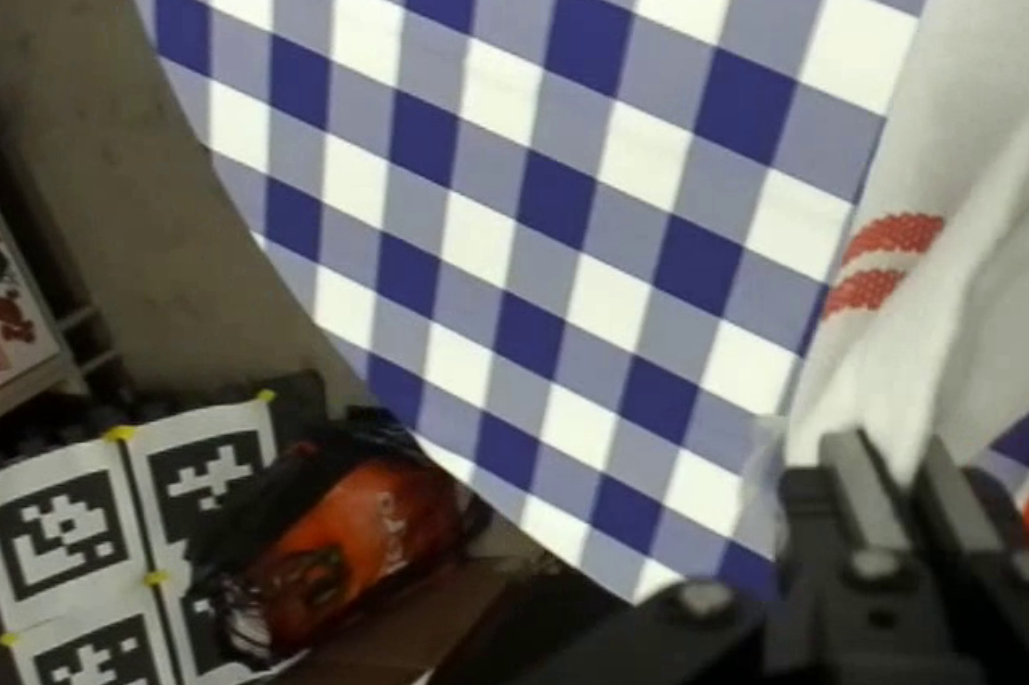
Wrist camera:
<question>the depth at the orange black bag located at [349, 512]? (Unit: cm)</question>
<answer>Looks like 174.3 cm.</answer>
